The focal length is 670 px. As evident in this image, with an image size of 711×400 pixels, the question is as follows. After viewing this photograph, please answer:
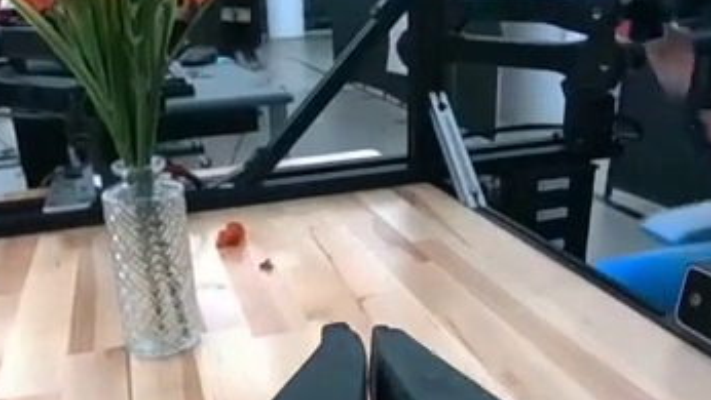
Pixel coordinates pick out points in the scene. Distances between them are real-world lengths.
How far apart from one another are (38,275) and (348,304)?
0.950 ft

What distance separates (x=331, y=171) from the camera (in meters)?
0.82

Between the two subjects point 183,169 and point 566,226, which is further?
point 566,226

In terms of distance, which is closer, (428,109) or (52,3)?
(52,3)

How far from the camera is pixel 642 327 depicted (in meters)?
0.48

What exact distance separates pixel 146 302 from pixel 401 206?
0.37 meters

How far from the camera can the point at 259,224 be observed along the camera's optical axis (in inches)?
27.41

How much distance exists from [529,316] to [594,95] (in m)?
0.50

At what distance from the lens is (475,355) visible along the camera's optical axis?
449 mm

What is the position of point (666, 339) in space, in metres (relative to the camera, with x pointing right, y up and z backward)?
(0.212, -0.096, -0.466)

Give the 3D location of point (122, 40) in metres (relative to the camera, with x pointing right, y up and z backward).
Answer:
(-0.142, 0.097, -0.398)

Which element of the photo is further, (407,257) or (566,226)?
(566,226)

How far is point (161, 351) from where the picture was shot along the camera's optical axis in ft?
1.47

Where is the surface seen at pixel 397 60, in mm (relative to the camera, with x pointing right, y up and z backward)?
(47, 163, -799)

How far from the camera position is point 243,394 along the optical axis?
407 mm

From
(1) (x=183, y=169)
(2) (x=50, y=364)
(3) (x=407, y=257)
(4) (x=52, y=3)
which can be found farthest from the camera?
(1) (x=183, y=169)

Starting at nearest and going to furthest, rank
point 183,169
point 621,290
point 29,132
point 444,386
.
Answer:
point 444,386 < point 621,290 < point 183,169 < point 29,132

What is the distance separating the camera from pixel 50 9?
0.39 metres

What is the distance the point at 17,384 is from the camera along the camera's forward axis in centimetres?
41.7

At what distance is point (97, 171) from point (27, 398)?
1.190 ft

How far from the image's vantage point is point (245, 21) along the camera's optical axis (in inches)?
23.23

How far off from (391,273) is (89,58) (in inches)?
11.92

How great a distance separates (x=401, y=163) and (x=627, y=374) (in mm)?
459
